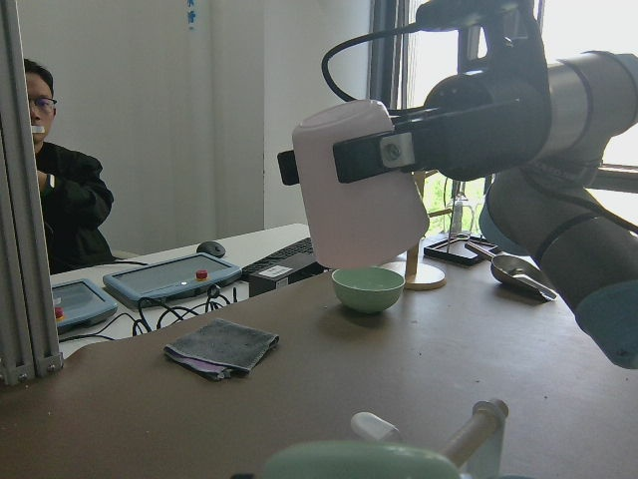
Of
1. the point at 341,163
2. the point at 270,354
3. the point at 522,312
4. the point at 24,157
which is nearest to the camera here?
the point at 341,163

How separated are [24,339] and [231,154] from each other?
2.168 m

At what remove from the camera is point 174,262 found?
1.301 meters

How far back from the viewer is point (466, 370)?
0.646 meters

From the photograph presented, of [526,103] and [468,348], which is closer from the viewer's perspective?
[526,103]

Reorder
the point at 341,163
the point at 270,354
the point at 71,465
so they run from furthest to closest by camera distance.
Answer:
the point at 270,354
the point at 71,465
the point at 341,163

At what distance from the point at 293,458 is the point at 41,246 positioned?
22.26 inches

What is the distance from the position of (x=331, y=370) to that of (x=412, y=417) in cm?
13.5

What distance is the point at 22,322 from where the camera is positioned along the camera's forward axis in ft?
1.863

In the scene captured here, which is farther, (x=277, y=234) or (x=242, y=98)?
(x=242, y=98)

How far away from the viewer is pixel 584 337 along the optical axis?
75.8cm

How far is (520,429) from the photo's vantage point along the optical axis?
525mm

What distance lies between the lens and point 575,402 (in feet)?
1.901

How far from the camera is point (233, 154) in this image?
263.6cm

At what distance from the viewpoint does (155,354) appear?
66.1 cm

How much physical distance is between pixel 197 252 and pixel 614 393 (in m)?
1.098

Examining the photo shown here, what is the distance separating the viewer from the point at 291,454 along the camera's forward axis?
11.6 centimetres

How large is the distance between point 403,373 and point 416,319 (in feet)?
0.608

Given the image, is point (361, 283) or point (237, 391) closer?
point (237, 391)

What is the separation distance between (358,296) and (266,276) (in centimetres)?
36.7

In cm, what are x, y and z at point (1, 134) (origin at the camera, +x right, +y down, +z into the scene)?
(-35.7, -12.1, 51.7)

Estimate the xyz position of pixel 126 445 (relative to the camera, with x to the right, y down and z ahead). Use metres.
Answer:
(-0.200, 0.211, 0.480)

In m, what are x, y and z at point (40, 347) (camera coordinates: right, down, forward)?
(-0.356, 0.135, 0.590)
